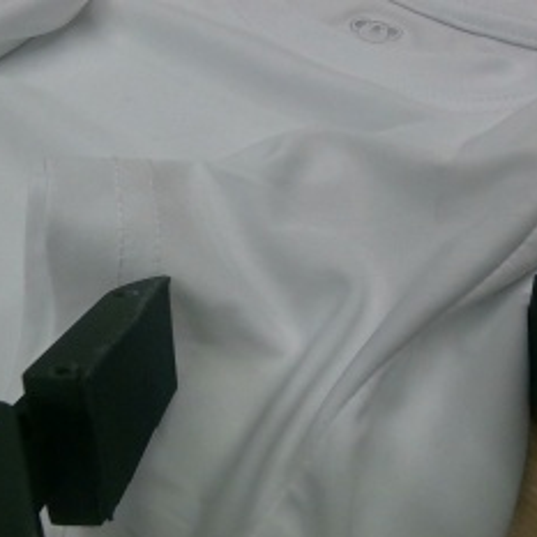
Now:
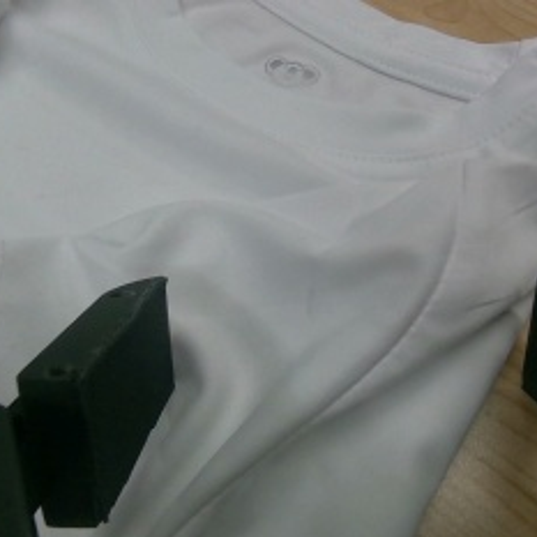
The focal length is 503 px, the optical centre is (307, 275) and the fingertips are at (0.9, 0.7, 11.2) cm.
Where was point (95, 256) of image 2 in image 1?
[234, 171]
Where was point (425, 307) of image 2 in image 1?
out of view
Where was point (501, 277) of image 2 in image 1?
out of view
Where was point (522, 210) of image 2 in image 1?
out of view
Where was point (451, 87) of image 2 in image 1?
[528, 38]
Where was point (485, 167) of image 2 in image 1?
out of view
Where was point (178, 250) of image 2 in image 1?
[306, 168]
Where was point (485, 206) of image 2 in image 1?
out of view
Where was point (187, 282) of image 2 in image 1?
[317, 197]
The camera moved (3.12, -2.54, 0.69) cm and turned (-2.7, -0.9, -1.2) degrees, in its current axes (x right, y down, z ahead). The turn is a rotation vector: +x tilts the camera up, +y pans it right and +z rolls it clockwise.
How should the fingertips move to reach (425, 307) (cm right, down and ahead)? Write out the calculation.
In image 1: out of view, so can't triangulate
Depth by eye ≈ 9.6 cm
Right of the camera = (x - centre x) * depth / focal length = (425 - 307) * 9.6 / 503 = 2.3 cm
Down from the camera = (y - centre y) * depth / focal length = (307 - 275) * 9.6 / 503 = 0.6 cm
Offset = (right, down, depth) - fingertips = (2.3, 0.6, 9.6) - (0.9, 0.7, 11.2) = (1.4, -0.1, -1.6) cm
Between the fingers? yes
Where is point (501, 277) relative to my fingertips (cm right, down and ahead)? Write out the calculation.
In image 1: out of view, so can't triangulate
Depth by eye ≈ 10.1 cm
Right of the camera = (x - centre x) * depth / focal length = (501 - 307) * 10.1 / 503 = 3.9 cm
Down from the camera = (y - centre y) * depth / focal length = (277 - 275) * 10.1 / 503 = 0.0 cm
Offset = (right, down, depth) - fingertips = (3.9, 0.0, 10.1) - (0.9, 0.7, 11.2) = (3.0, -0.7, -1.1) cm
Between the fingers? maybe
